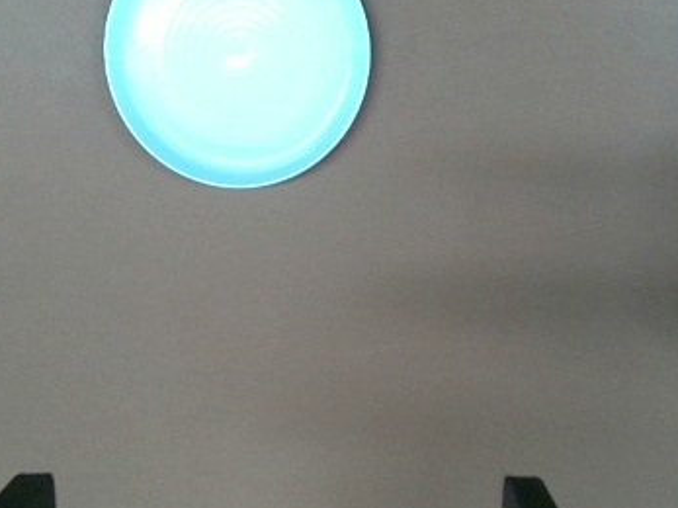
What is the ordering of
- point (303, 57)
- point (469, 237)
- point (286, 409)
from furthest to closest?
point (286, 409), point (469, 237), point (303, 57)

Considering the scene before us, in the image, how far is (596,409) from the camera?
23.48 inches

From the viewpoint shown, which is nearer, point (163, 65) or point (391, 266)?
point (163, 65)

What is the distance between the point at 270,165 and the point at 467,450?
27.4 centimetres

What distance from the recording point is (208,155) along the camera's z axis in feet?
1.812

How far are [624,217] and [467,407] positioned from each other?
0.187 meters

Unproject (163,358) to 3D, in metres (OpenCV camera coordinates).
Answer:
(-0.139, 0.082, 0.599)

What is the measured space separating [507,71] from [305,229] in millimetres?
186

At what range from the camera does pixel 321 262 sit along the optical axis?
0.576 meters

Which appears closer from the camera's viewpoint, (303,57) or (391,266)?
(303,57)

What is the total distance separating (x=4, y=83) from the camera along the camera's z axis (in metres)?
0.553

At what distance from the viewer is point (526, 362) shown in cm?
58.9

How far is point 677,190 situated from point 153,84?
1.276ft

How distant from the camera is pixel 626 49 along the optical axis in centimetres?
53.2

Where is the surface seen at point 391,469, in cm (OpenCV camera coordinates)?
(4.2, 17.3, 61.4)

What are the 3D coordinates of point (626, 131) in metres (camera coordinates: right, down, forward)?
(0.207, -0.088, 0.546)

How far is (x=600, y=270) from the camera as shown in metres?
0.570

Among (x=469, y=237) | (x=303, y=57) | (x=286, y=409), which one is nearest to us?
(x=303, y=57)

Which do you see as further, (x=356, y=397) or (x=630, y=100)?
(x=356, y=397)

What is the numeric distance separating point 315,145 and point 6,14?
9.66 inches

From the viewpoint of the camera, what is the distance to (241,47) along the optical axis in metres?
0.534

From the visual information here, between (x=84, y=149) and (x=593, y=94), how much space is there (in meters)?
0.374

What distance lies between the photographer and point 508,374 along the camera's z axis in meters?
0.592
